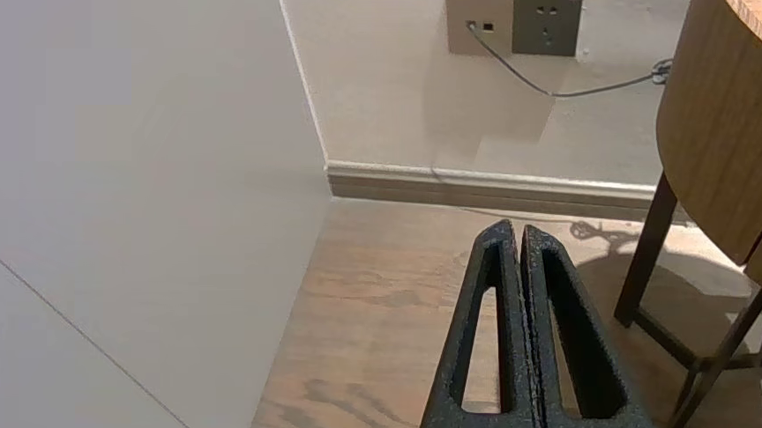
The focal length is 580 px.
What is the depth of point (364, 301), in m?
1.02
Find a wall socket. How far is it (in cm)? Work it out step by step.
Location: (546, 9)
Opposite edges: (512, 20), (578, 24)
Span in pixels = √((578 - 512)² + (24 - 20)²) = 66 px
True span ≈ 9.1 cm
Distance from the camera = focal length · true span / span in pixels = 580 · 9.1 / 66 = 80.0 cm
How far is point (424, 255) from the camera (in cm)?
105.5
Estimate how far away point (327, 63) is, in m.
0.86
